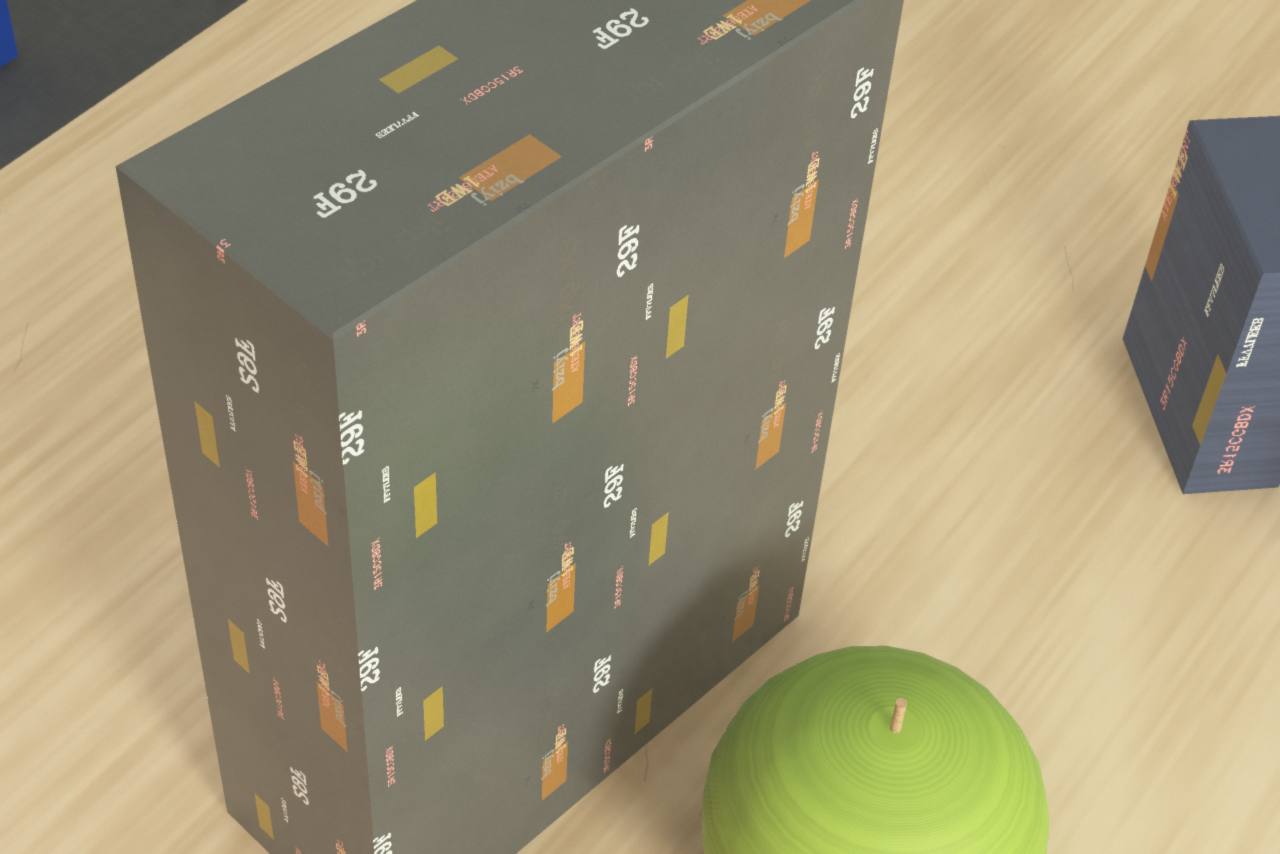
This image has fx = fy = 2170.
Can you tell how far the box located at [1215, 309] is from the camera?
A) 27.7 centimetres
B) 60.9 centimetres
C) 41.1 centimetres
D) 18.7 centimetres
B
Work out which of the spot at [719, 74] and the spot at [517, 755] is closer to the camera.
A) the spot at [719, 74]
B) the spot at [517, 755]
A
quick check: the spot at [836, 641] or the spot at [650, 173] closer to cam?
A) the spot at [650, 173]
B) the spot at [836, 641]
A
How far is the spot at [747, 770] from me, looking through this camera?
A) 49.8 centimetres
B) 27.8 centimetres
A
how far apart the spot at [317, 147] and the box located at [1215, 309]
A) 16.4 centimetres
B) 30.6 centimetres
B
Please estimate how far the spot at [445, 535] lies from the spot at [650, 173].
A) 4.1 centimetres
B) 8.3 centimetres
B
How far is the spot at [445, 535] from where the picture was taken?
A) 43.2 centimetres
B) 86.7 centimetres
A
